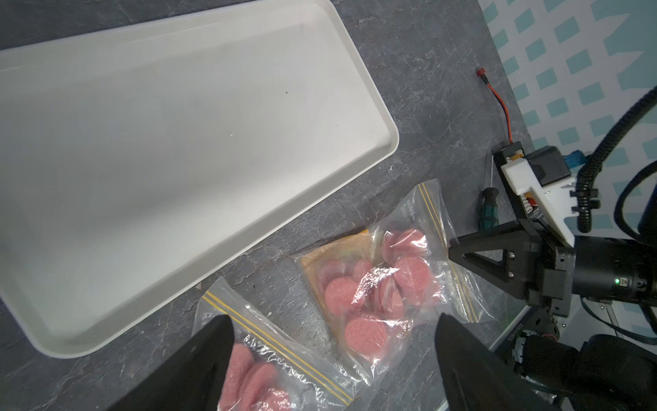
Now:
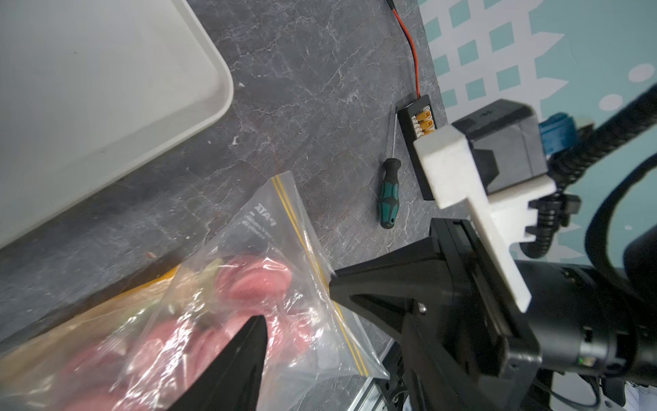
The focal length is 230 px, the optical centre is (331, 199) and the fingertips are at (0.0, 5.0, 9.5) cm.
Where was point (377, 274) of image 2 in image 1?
[482, 239]
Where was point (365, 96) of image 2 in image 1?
[467, 143]
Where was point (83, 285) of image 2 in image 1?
[328, 231]
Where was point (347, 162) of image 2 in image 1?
[455, 187]
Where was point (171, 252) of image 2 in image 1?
[360, 225]
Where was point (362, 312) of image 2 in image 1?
[473, 268]
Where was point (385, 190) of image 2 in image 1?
[485, 211]
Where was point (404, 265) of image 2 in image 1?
[499, 234]
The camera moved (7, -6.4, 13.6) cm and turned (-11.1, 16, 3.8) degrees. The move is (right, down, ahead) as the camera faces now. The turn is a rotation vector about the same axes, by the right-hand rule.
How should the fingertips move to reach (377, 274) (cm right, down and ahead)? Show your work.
Match in image 1: (482, 239)
Lens distortion: small
With the camera's turn undone = (482, 239) rotated by (11.1, -16, -3.8) degrees = (402, 185)
Disparity in y = 185 − 274 = -89 px
Pixels from centre = 185 − 199 = -14 px
Depth = (focal length × move down − pixels from centre × move ahead) ÷ disparity = (230 × (-6.4) − (-14) × 13.6) ÷ (-89) = (-1472 − (-190.4)) ÷ (-89) = -1281.6 ÷ (-89) = 14.4 cm
Right of the camera ≈ 2.9 cm
Down from the camera ≈ 4.4 cm
From the fingertips = (right, down, depth) − fingertips = (2.9, 4.4, 14.4) − (0.0, 5.0, 9.5) = (2.9, -0.6, 4.9) cm
Is that point where the fingertips would close? no
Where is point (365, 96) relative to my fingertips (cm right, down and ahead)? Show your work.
Match in image 1: (467, 143)
Lens distortion: small
With the camera's turn undone = (467, 143) rotated by (11.1, -16, -3.8) degrees = (392, 96)
Disparity in x = 392 − 365 = 27 px
Pixels from centre = 392 − 331 = 61 px
Depth = (focal length × move right − pixels from centre × move ahead) ÷ disparity = (230 × 7 − 61 × 13.6) ÷ 27 = (1610 − 829.6) ÷ 27 = 780.4 ÷ 27 = 28.9 cm
Right of the camera ≈ 4.2 cm
Down from the camera ≈ -12.1 cm
From the fingertips = (right, down, depth) − fingertips = (4.2, -12.1, 28.9) − (0.0, 5.0, 9.5) = (4.2, -17.1, 19.4) cm
Is that point where the fingertips would close? no
